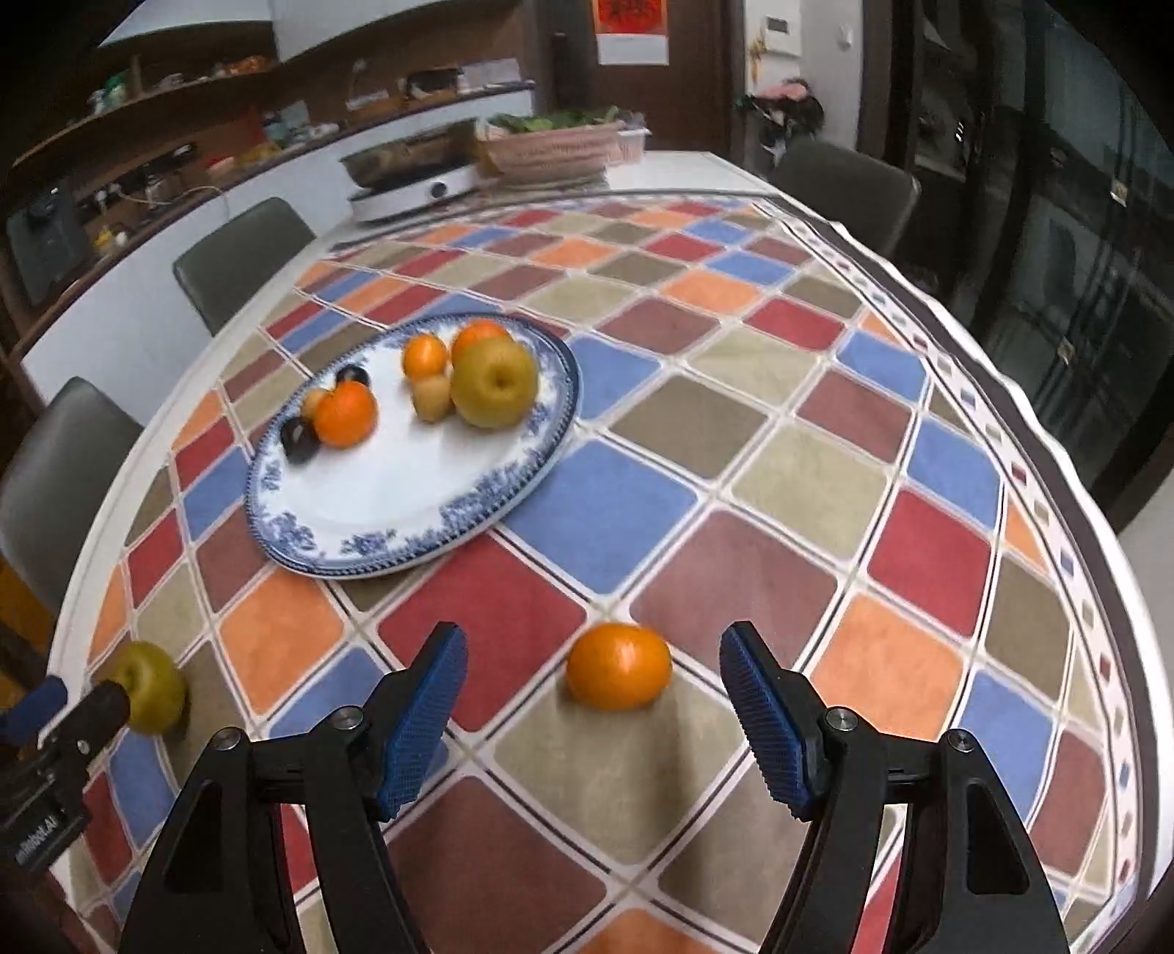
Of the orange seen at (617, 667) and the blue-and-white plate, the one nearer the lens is the orange.
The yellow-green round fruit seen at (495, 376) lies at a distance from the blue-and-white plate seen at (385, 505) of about 0.085 m.
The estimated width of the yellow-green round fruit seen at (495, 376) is 0.044 m.
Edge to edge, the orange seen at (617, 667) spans 0.034 m.
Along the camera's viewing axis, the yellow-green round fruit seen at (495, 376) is 0.210 m out.
